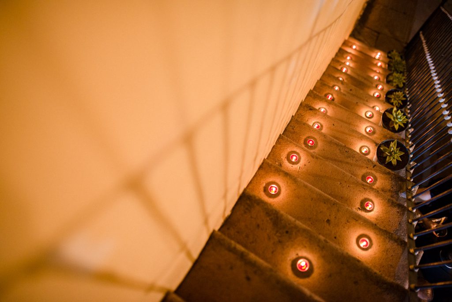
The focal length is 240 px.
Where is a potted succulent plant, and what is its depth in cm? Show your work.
Location: (393, 154)
Edge pixels: (378, 147), (408, 162)
Span in the image = √((408 - 378)² + (162 - 147)²) = 34 px
Real span ≈ 20.7 cm
Depth = focal length × real span / span in the image = 240 × 20.7 / 34 = 146.1 cm
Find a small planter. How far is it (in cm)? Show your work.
Location: (399, 162)
Edge pixels: (376, 150), (408, 161)
Span in the image = √((408 - 376)² + (161 - 150)²) = 34 px
Real span ≈ 20.7 cm
Depth = focal length × real span / span in the image = 240 × 20.7 / 34 = 146.1 cm
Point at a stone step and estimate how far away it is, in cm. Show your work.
Location: (328, 218)
Edge pixels: (255, 174), (398, 261)
Span in the image = √((398 - 255)² + (261 - 174)²) = 167 px
Real span ≈ 82.1 cm
Depth = focal length × real span / span in the image = 240 × 82.1 / 167 = 118.0 cm
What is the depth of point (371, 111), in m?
1.83
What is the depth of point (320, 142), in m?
1.50
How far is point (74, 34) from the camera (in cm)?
38.4
